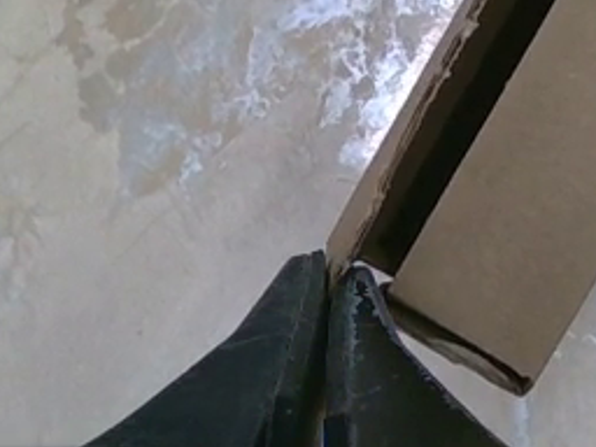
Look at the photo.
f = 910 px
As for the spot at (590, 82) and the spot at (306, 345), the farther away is the spot at (590, 82).
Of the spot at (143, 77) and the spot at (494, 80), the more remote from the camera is the spot at (143, 77).
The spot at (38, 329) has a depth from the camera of 12.5 in.
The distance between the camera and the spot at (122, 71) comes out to 12.2 in.
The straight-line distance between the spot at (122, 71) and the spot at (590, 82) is 8.0 in.
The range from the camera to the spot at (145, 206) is 12.1 in.
